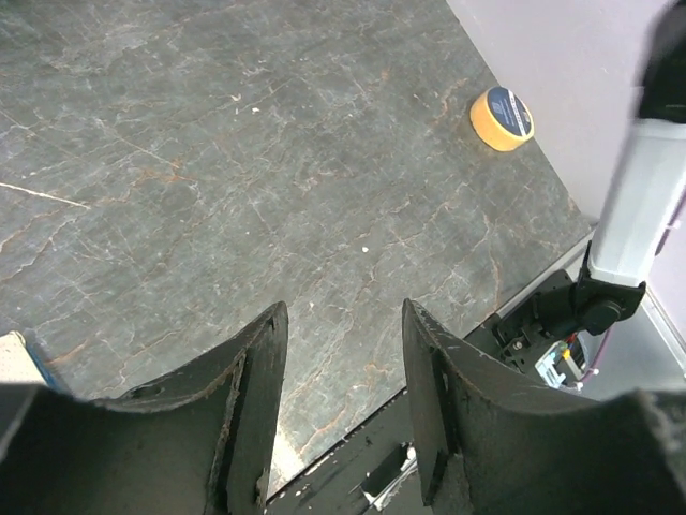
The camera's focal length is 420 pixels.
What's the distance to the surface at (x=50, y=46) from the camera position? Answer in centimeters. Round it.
Somewhere near 39 cm.

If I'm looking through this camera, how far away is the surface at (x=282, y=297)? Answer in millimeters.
Close to 415 mm.

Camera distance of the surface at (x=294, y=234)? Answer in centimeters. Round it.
Around 45 cm.

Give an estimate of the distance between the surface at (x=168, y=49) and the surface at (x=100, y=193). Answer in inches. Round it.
It comes to 8 in.

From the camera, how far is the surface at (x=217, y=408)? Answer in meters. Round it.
It's roughly 0.07 m from the lens.

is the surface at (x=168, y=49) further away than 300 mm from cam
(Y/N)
Y

